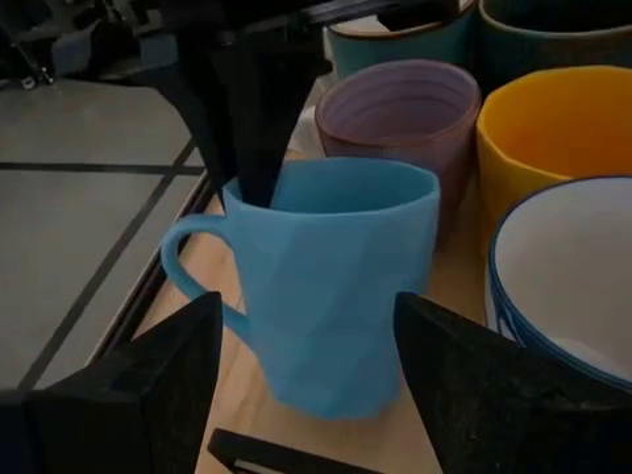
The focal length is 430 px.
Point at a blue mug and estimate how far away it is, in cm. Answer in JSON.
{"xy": [331, 249], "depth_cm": 14.7}
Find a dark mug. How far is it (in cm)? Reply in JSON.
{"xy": [541, 33], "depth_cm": 21.4}
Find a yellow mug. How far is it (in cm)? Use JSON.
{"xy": [591, 120], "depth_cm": 22.1}
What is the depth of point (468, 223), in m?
0.274
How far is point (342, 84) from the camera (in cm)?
24.2
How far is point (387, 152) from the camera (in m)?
0.202
